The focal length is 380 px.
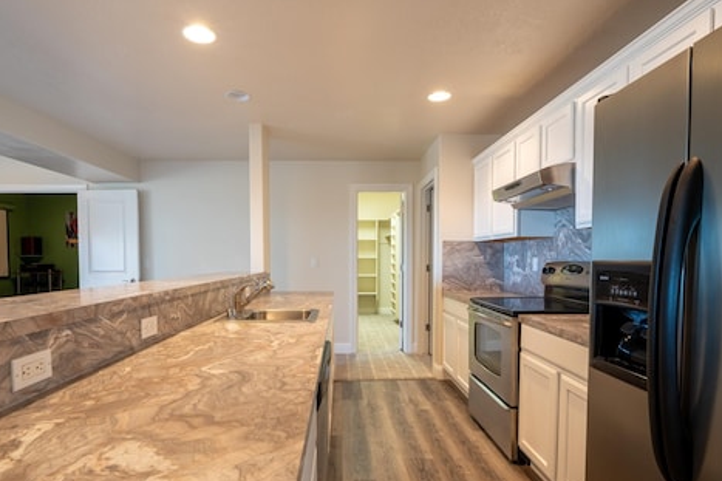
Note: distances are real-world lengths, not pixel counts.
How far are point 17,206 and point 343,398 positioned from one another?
24.8ft

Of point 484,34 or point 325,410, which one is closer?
point 325,410

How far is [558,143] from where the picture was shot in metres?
2.32

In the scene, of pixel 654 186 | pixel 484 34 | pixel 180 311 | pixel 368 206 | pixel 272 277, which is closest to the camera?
pixel 654 186

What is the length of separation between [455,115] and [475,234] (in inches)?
41.5

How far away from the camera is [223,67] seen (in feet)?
8.04

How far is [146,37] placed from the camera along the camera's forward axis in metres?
2.12

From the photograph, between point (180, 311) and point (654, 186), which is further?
point (180, 311)

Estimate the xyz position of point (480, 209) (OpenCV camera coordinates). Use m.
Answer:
(1.04, -0.25, 3.45)

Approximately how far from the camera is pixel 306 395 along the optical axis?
86 cm

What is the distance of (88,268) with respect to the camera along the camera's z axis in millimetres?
4499

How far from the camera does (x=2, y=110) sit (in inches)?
112

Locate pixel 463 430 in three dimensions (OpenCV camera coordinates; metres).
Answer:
(0.71, 1.34, 2.56)

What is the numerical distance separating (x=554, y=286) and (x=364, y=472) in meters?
1.75

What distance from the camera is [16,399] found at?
751 millimetres

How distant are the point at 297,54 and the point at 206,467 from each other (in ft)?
7.48

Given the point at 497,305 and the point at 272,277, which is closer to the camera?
the point at 497,305

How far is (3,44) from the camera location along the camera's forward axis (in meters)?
2.16

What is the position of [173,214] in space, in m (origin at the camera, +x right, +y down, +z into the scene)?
(-2.39, -0.31, 4.78)

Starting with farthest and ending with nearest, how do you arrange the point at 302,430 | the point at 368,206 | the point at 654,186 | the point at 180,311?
the point at 368,206 > the point at 180,311 > the point at 654,186 > the point at 302,430

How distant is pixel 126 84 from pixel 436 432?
3.23 m

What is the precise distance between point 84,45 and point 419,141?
2.86 meters

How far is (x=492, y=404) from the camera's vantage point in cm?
237
